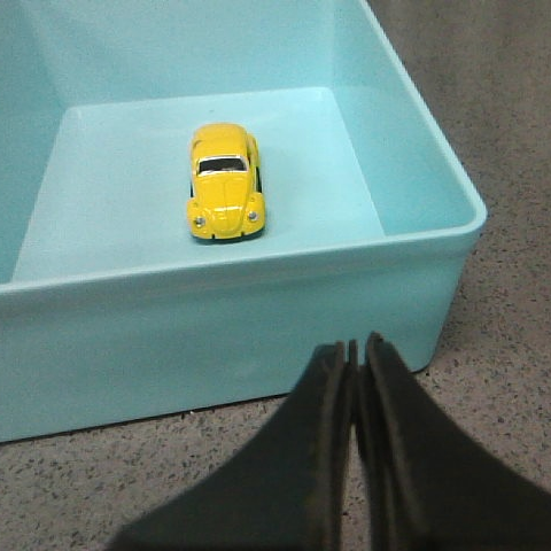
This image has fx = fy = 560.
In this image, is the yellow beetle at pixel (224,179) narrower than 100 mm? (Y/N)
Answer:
Y.
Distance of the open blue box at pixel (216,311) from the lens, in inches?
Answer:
8.4 in.
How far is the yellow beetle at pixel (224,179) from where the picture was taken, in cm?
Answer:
34.0 cm.
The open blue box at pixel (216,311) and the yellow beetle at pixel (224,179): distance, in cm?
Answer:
14.6 cm.
